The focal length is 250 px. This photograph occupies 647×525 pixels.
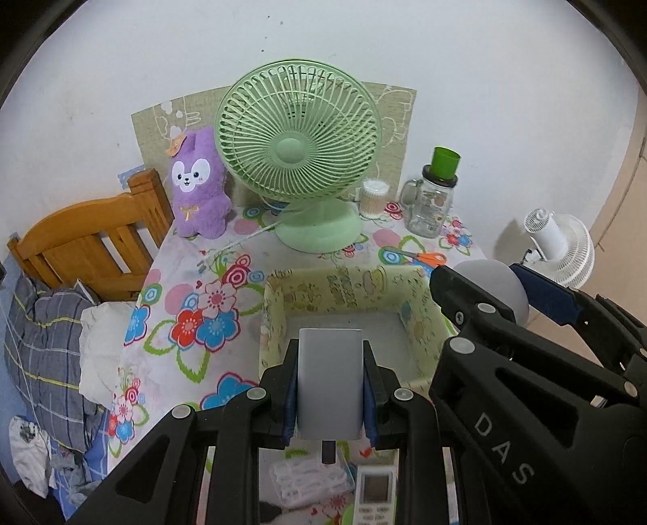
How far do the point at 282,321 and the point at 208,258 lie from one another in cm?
22.9

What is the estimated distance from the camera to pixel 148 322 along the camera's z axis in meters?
0.34

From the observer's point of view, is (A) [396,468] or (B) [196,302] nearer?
(A) [396,468]

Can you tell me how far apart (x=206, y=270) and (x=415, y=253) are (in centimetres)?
39.2

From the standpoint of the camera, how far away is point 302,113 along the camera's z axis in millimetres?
221

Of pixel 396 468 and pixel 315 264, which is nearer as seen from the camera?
pixel 396 468

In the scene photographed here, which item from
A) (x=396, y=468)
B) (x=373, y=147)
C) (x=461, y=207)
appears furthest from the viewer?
(x=461, y=207)

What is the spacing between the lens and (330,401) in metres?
0.08

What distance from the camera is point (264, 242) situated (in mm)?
464

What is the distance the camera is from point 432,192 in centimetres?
41.0

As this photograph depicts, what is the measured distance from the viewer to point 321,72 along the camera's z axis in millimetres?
192

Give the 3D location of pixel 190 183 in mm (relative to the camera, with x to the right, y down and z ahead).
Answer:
(-256, -186, 388)

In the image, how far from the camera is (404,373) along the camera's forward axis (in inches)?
11.84

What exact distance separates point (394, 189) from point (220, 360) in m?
0.52

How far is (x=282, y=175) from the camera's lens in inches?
11.43

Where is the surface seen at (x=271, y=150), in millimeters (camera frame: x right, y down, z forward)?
(-64, -155, 259)

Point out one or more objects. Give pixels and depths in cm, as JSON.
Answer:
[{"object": "patterned storage box", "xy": [279, 307], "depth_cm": 29.7}, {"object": "flat grey block", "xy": [330, 383], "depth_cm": 8.5}]

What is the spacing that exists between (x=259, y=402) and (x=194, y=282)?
0.39 m
